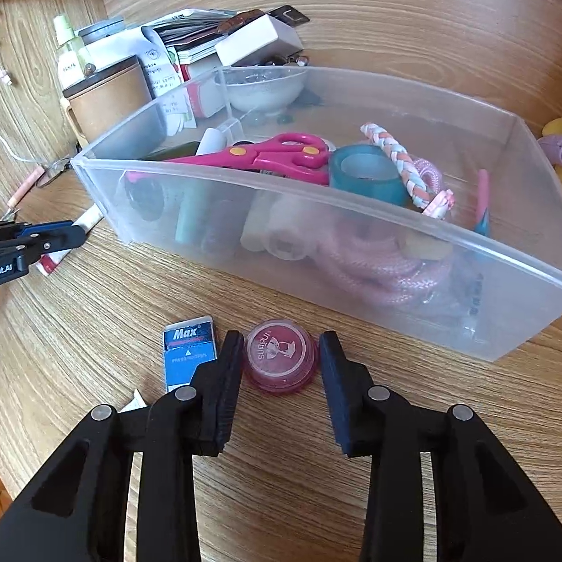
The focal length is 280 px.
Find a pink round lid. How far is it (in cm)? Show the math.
Location: (280, 350)
Edge pixels: (280, 393), (283, 319)
Apparent span = √((283 − 280)² + (393 − 319)²) = 74 px
Actual span ≈ 3.3 cm
Distance = focal length × actual span ÷ apparent span = 280 × 3.3 ÷ 74 = 12.5 cm
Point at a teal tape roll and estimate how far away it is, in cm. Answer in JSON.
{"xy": [361, 170], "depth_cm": 12.1}
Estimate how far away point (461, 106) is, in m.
0.145
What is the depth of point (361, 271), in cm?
10.2
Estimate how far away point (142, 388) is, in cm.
12.3
